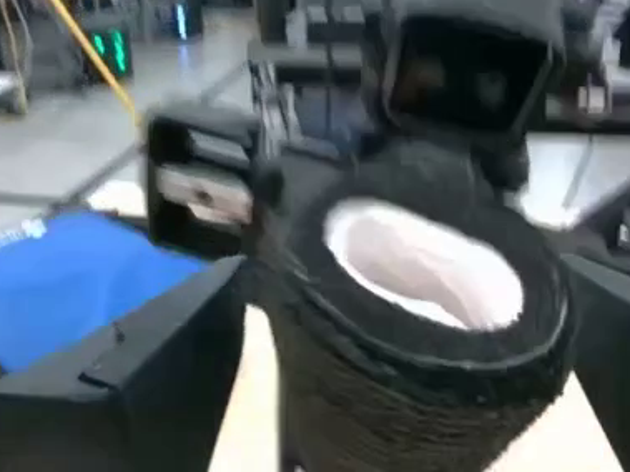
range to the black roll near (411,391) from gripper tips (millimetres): 35
